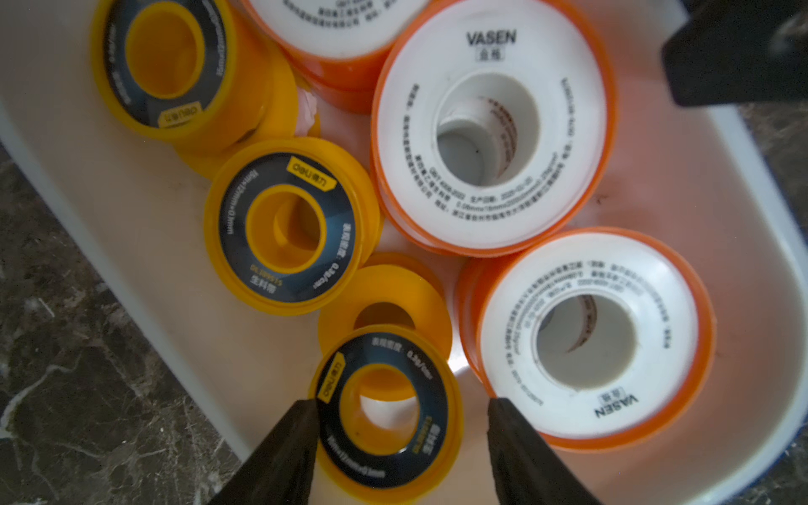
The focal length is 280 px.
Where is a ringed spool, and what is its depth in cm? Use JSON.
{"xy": [635, 346], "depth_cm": 9.2}
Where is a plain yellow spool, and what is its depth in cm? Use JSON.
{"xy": [270, 240], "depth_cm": 10.4}
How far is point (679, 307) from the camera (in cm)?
8.9
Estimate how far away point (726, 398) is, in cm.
9.0
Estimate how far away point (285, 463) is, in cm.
7.0
